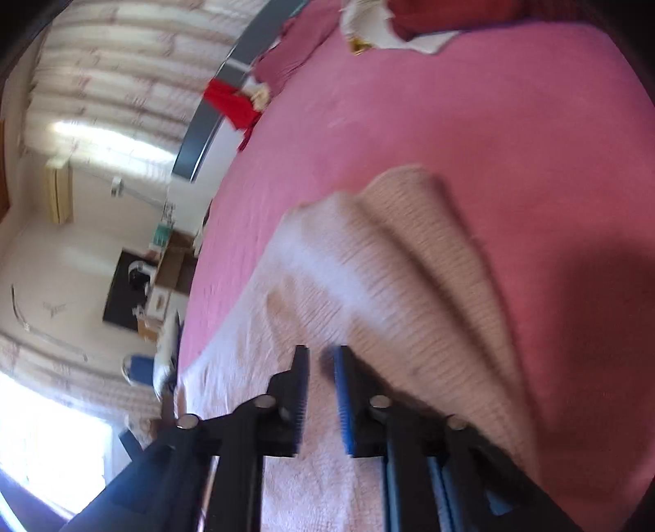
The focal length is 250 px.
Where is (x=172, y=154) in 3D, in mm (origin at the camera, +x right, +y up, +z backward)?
(-1081, 939, -1401)

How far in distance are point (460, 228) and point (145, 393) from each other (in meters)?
2.021

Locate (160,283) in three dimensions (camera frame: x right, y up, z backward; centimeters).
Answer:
(-132.8, 1.4, -176.3)

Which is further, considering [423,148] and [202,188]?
[202,188]

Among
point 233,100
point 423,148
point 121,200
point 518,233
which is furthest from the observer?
point 121,200

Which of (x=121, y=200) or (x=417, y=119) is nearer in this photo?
(x=417, y=119)

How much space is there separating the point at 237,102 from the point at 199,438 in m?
1.614

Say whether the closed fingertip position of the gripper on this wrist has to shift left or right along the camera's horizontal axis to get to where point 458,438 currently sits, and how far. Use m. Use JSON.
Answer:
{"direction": "right", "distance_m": 0.038}

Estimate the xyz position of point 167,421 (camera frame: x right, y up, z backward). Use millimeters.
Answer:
(-1053, -929, -1294)

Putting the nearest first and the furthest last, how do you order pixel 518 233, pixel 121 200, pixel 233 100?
pixel 518 233
pixel 233 100
pixel 121 200

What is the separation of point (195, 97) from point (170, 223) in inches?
43.75

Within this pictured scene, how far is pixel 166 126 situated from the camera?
1.222 meters

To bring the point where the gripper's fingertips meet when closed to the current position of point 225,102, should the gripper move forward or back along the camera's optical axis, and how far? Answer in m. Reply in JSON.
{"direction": "forward", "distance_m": 1.000}

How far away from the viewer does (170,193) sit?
1633 mm

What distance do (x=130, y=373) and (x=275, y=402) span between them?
172.1 centimetres

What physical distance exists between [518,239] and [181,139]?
6.268ft

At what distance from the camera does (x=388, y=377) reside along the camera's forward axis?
89 mm

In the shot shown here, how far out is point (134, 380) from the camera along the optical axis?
1.154m

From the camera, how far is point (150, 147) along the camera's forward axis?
51.72 inches

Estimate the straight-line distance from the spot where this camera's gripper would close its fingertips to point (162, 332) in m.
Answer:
1.617

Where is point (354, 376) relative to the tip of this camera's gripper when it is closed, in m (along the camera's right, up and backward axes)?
(0.011, 0.002, 0.039)

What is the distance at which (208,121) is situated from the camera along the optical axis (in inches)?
49.61

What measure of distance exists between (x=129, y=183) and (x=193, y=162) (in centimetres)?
68.8

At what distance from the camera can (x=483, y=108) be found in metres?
0.078

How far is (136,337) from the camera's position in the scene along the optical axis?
1734 mm

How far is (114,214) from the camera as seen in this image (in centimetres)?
171.2

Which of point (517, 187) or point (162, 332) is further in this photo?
point (162, 332)
